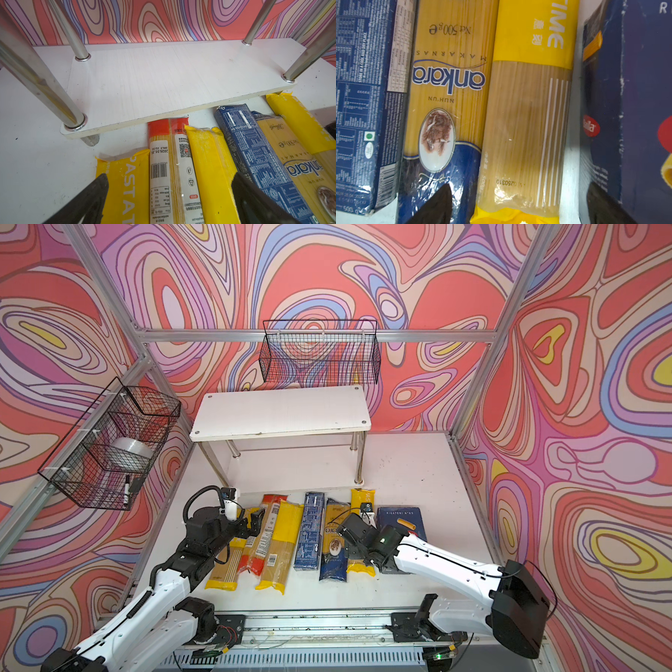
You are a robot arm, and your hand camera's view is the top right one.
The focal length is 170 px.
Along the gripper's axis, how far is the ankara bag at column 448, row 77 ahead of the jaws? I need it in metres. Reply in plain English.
0.092 meters along the approach axis.

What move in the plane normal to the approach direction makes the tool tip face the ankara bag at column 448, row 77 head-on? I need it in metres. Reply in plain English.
Move 0.064 meters left and 0.030 meters up.

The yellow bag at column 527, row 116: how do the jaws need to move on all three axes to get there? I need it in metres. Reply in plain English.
The yellow bag at column 527, row 116 is 0.012 meters right, 0.004 meters up and 0.068 meters forward.

